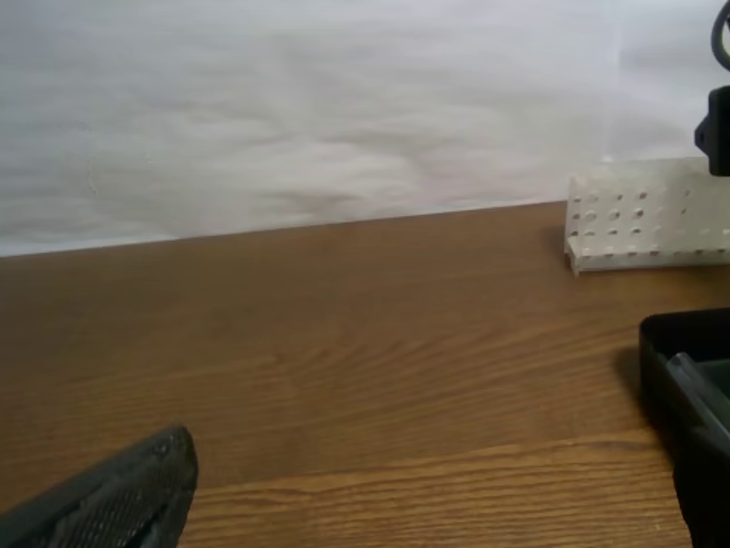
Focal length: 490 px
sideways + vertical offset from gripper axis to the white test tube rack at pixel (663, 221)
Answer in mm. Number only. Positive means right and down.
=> (196, 89)
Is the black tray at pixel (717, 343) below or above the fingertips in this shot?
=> above
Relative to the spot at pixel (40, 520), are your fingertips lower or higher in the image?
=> higher
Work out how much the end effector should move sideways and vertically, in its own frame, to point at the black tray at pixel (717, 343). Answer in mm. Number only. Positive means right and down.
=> (191, 128)
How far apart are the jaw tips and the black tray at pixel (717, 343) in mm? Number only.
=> 330
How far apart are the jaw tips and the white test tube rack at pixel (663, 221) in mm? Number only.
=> 439
